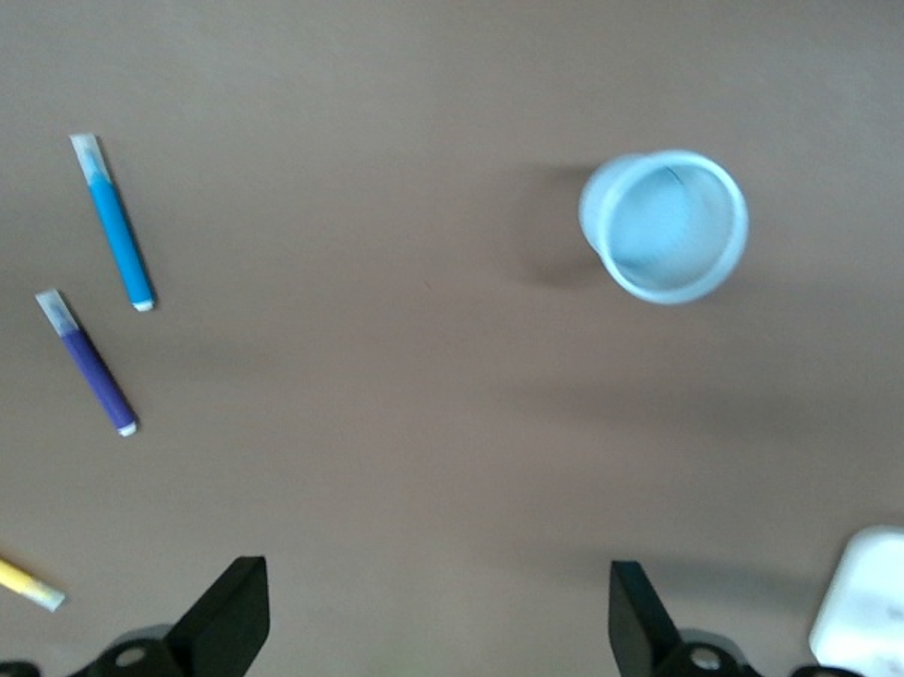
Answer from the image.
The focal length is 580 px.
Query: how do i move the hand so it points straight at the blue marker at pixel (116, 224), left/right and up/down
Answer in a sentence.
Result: Along its own axes, the gripper should go toward the blue marker at pixel (116, 224) by 10.6 inches to the left and 5.2 inches up.
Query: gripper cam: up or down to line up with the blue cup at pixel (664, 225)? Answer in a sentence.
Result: Pointing the TCP at the blue cup at pixel (664, 225) means moving it in the image up.
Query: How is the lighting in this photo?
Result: The lighting is soft and somewhat dim, with gentle shadows beside the objects.
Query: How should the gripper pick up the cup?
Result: Close gently on its opposite sides and keep it upright, so it isn't squashed or tipped over.
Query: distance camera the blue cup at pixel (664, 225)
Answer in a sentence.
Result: The range from the camera to the blue cup at pixel (664, 225) is 17.5 inches.
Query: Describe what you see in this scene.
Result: A light blue cup stands on a plain greyish-brown surface at the upper right, and three capped markers in blue, purple and yellow lie along the left side. A white object with rounded corners is partly in view at the lower right. Two black gripper fingers reach in from the bottom edge.
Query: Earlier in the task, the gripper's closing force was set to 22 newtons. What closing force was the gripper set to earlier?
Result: 22 newtons
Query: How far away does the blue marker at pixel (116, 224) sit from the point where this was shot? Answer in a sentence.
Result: The camera sees the blue marker at pixel (116, 224) at a depth of 17.4 inches.
